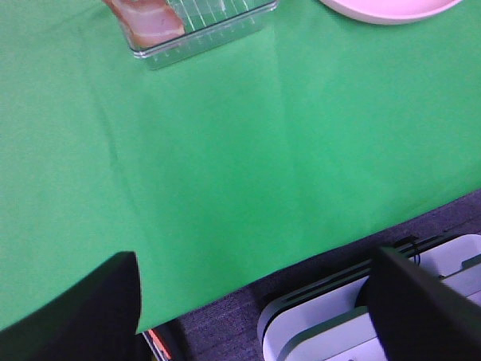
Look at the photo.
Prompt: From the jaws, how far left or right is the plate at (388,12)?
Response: right: 132 millimeters

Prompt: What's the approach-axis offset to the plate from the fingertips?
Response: 302 millimeters

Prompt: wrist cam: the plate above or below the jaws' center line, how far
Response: up: 82 millimeters

